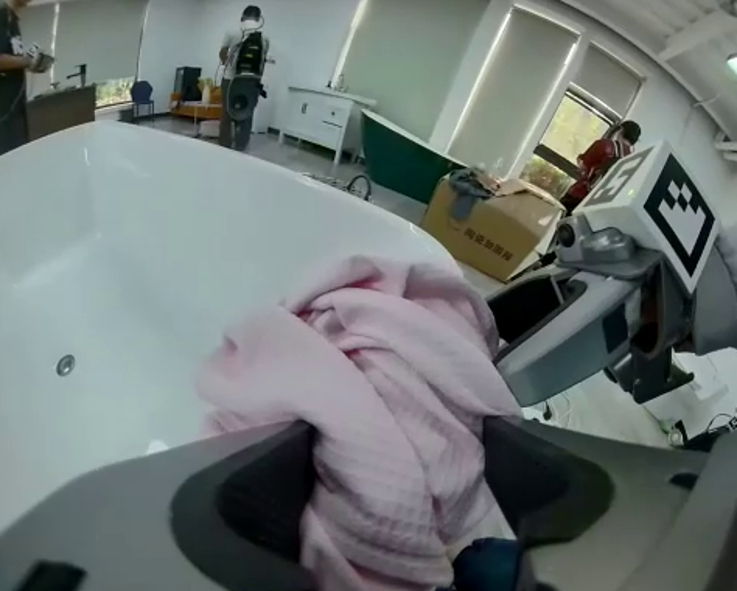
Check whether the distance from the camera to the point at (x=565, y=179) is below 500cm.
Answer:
Yes.
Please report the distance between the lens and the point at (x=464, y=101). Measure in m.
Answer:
Approx. 2.11m.
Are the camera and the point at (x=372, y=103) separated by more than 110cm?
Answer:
Yes.
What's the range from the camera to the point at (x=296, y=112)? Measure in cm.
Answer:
Approx. 251cm.
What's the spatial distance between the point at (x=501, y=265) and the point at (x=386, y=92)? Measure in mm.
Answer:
Approx. 2642mm.
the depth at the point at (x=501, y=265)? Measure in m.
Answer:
Approx. 1.46m.
